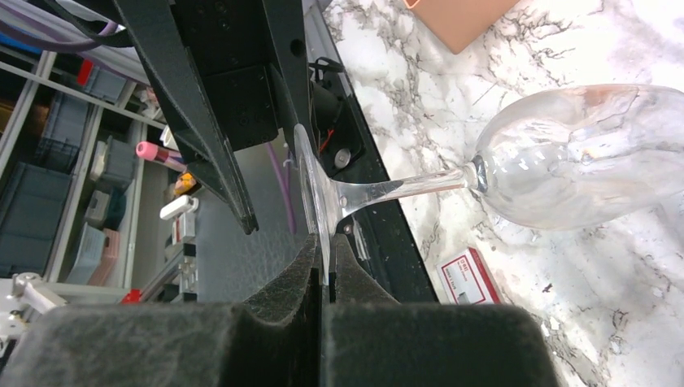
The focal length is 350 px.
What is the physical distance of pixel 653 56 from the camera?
0.862ft

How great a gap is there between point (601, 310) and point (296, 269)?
249 millimetres

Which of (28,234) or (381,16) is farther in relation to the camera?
(28,234)

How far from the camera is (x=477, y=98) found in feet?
1.193

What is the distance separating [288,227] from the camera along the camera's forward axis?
54.5 cm

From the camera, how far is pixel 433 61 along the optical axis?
0.422m

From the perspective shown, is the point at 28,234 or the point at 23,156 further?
the point at 23,156

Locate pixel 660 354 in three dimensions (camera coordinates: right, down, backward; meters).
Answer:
(0.200, 0.101, -0.218)

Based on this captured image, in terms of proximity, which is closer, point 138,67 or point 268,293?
point 268,293

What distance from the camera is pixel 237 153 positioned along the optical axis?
0.752 m

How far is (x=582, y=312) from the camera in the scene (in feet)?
0.827

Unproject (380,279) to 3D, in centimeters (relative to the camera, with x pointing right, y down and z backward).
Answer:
(4.3, 9.6, -39.3)

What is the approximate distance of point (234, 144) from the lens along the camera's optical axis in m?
0.222

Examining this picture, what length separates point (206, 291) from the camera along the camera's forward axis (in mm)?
693

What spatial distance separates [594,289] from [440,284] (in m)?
0.126

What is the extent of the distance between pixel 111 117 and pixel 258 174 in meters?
2.250

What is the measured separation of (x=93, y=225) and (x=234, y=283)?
5.947 ft
